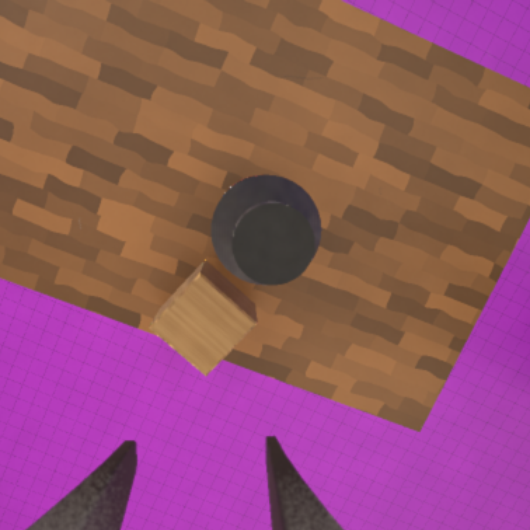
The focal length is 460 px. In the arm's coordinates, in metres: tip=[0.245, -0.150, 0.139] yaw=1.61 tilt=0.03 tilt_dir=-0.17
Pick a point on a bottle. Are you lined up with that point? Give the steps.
Bottle: pixel (265, 230)
Where the gripper would land: (221, 299)
Gap right in the picture ≈ 0.021 m
Gap up in the picture ≈ 0.050 m
Picture right, in the arm's axes = (cos(yaw), sin(yaw)) = (cos(1.61), sin(1.61)) = (-0.039, 0.999)
Picture up, in the arm's axes = (-sin(yaw), cos(yaw)) = (-0.999, -0.039)
Move = gap right × picture right + gap up × picture up = 0.021 × (-0.039, 0.999) + 0.050 × (-0.999, -0.039) = (-0.051, 0.019) m
Goal = tip + move = (0.245, -0.150) + (-0.051, 0.019) = (0.194, -0.131) m
Length of the move = √((-0.051)² + 0.019²) = 0.054 m
Lined up (within 0.02 m)? 0.054 ≥ 0.02, so no
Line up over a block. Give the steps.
Block: pixel (205, 318)
Where the gripper would land: (221, 299)
Gap right in the picture ≈ -0.009 m
Gap up in the picture ≈ -0.012 m
Picture right, in the arm's axes = (cos(yaw), sin(yaw)) = (cos(1.61), sin(1.61)) = (-0.039, 0.999)
Picture up, in the arm's axes = (-sin(yaw), cos(yaw)) = (-0.999, -0.039)
Move = gap right × picture right + gap up × picture up = -0.009 × (-0.039, 0.999) + (-0.012) × (-0.999, -0.039) = (0.012, -0.009) m
Goal = tip + move = (0.245, -0.150) + (0.012, -0.009) = (0.257, -0.159) m
Length of the move = √(0.012² + (-0.009)²) = 0.015 m
Lined up to begin with (within 0.02 m)? 0.015 < 0.02, so yes
